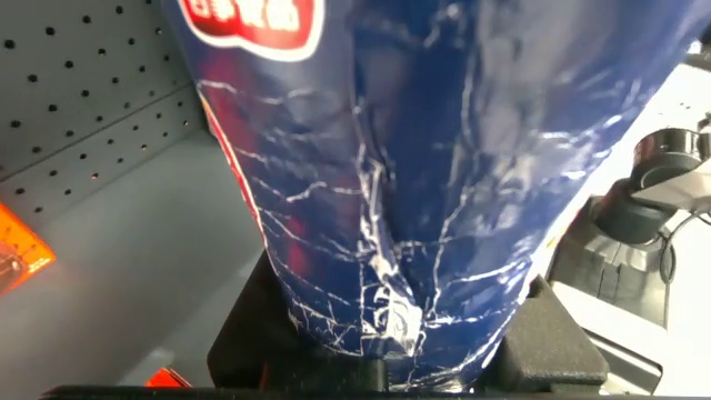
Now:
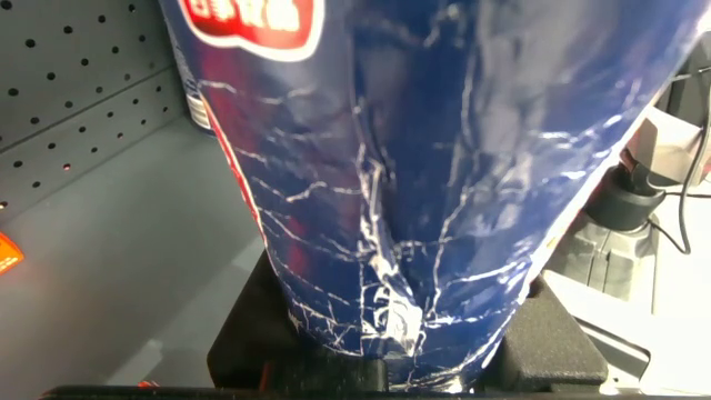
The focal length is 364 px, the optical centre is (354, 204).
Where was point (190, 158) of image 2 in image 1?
[208, 168]
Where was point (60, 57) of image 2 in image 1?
[94, 77]
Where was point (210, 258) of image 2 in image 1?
[224, 263]
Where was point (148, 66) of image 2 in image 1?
[171, 83]
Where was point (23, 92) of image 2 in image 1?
[61, 109]
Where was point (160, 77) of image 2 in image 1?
[181, 93]
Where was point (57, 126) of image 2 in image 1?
[88, 138]
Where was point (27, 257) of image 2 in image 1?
[58, 258]
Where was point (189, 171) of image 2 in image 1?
[206, 181]
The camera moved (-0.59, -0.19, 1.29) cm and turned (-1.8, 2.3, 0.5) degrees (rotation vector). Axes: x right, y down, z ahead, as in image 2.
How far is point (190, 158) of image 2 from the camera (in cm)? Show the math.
In image 1: (208, 168)
Lens distortion: small
Corrected for the turn = (208, 168) rotated by (1.8, -2.3, -0.5) degrees = (190, 157)
Shift in y = 157 - 158 = -1 px, too small to triangulate
Depth ≈ 33.2 cm
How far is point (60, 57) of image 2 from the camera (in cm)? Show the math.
In image 1: (94, 77)
Lens distortion: small
Corrected for the turn = (94, 77) rotated by (1.8, -2.3, -0.5) degrees = (67, 62)
Shift in x = 67 - 60 = 7 px, too small to triangulate
Depth ≈ 24.7 cm
